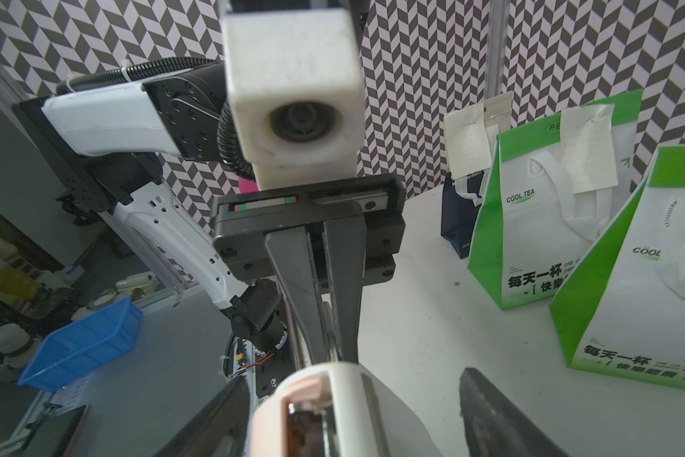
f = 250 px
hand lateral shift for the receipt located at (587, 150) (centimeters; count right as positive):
32
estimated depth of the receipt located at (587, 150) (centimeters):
33
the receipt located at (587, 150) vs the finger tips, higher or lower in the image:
higher
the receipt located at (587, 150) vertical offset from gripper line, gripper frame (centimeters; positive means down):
-4
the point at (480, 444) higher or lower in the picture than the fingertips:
lower
